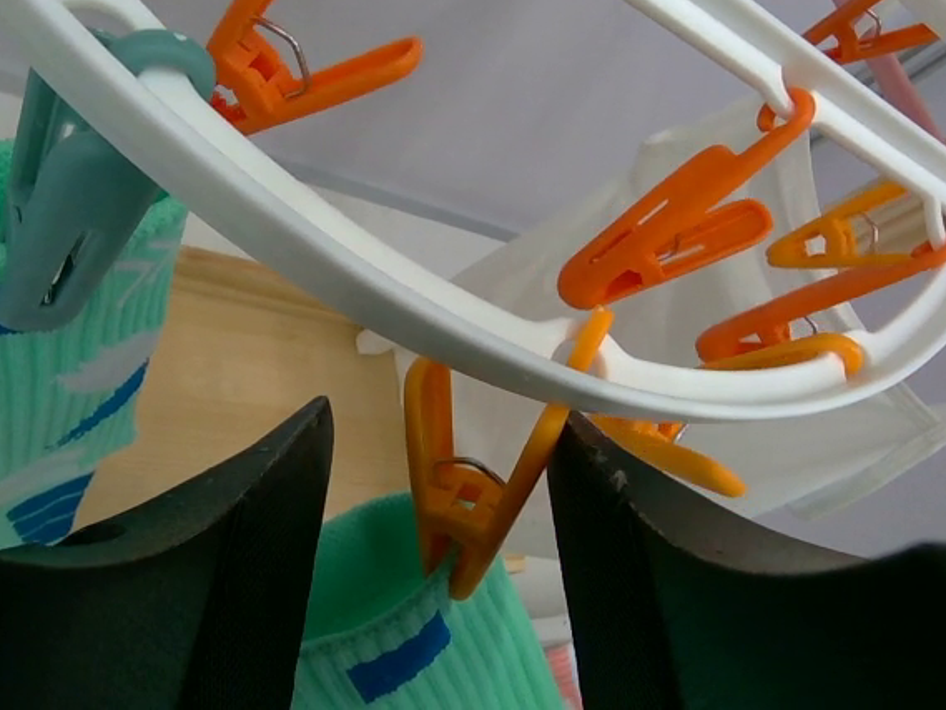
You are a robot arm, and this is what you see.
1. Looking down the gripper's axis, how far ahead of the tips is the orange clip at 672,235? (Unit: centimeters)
3.9 centimeters
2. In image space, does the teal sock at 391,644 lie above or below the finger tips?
below
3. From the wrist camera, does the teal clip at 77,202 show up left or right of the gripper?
left
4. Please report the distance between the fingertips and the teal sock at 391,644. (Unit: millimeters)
60 millimeters
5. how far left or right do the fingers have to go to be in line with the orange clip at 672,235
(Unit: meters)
0.059 meters to the right
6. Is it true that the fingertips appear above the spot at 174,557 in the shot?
yes
